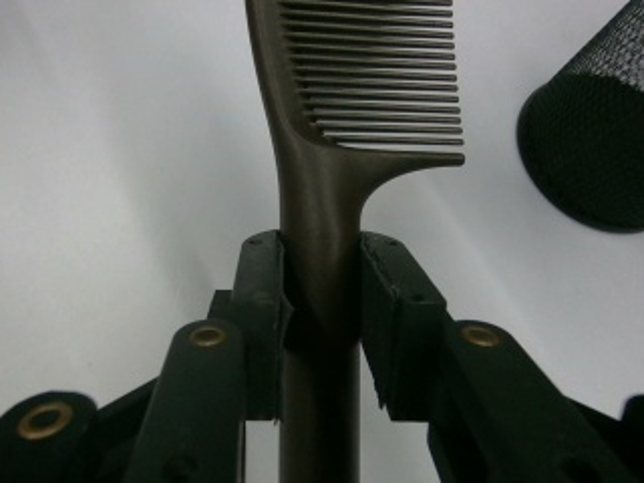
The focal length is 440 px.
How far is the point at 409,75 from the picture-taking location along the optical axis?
95 mm

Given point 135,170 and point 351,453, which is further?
point 135,170

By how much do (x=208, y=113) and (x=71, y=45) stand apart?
0.236ft

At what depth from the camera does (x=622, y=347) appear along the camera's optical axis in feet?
0.624

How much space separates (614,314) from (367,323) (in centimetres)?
15.8

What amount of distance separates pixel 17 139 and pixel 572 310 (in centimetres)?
24.3

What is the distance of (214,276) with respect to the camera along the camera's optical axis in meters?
0.168

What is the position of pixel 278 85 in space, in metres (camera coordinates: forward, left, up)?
(0.088, 0.009, 0.032)

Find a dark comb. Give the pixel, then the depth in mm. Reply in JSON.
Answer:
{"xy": [367, 91], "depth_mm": 91}

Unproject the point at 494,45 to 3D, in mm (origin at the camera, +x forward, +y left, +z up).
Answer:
(232, -88, 101)

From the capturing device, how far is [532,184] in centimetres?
20.8

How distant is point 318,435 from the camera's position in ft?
0.285

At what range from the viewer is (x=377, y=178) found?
0.089 m

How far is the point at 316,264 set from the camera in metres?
0.088

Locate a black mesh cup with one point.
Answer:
[622,151]

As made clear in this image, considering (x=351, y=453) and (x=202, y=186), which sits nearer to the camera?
(x=351, y=453)

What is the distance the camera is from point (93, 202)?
0.554 feet

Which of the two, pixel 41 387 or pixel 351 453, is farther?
pixel 41 387

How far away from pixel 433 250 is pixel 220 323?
0.136m
